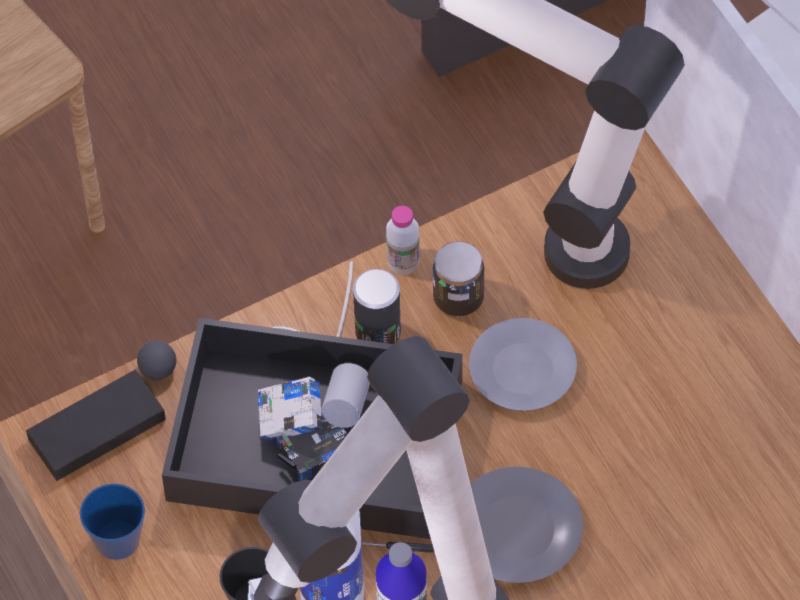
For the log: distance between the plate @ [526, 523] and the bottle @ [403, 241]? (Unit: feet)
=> Roughly 1.5 feet
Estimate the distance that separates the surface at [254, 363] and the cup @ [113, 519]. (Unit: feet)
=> Roughly 1.0 feet
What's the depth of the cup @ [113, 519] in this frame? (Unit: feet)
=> Roughly 15.1 feet
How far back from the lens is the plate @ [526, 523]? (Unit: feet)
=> Roughly 15.1 feet
